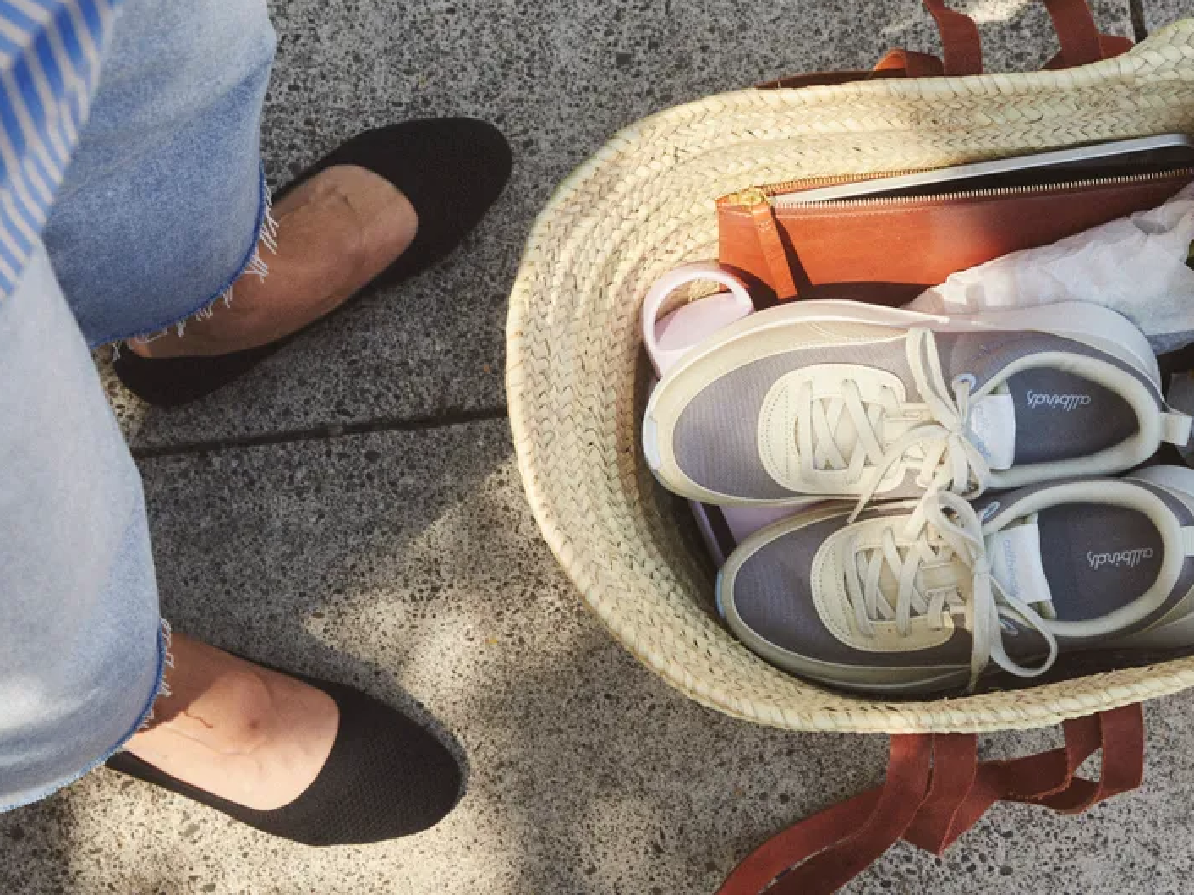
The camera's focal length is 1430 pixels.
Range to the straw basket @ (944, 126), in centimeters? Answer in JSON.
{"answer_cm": 67.2}
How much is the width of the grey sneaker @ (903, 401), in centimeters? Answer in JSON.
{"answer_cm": 9.1}
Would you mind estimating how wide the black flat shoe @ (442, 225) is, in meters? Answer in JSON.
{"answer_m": 0.083}
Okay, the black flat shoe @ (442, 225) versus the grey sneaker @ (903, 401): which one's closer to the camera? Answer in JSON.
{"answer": "grey sneaker"}
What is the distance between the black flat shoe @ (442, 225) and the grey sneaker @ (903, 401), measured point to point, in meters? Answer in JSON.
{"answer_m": 0.308}
